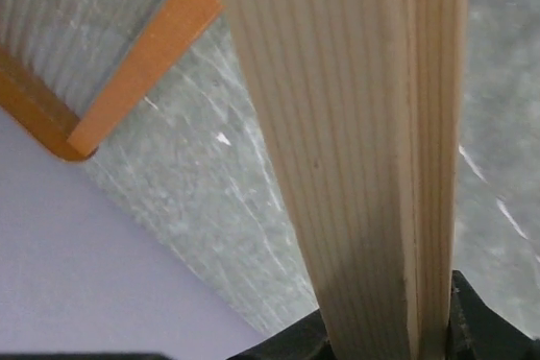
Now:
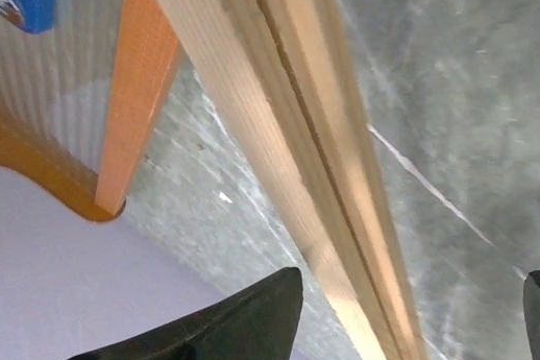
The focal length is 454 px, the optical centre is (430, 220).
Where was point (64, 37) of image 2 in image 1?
out of view
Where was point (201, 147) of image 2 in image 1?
[216, 83]
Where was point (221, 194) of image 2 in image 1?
[220, 135]
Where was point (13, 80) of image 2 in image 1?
[7, 1]
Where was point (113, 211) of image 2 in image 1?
[85, 152]
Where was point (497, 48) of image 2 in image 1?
[524, 2]
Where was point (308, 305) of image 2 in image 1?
[277, 261]
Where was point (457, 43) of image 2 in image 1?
out of view
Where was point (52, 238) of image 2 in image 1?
out of view
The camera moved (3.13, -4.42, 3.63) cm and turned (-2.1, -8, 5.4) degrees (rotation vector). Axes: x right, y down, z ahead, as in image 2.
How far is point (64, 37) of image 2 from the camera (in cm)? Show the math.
Same point in image 1: out of view, so can't triangulate
Depth ≈ 23.8 cm
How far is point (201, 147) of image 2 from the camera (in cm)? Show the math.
Same point in image 1: (216, 83)
Lens distortion: small
Without the rotation = (216, 83) rotated by (2.1, 8, -5.4) degrees = (275, 90)
Disparity in x = 275 - 201 = 74 px
Pixels from centre = 275 - 430 = -155 px
Depth = (focal length · move right - pixels from centre · move ahead) / disparity = (454 · 3.13 - (-155) · 3.63) / 74 = (1421.02 - (-562.65)) / 74 = 1983.67 / 74 = 26.8 cm
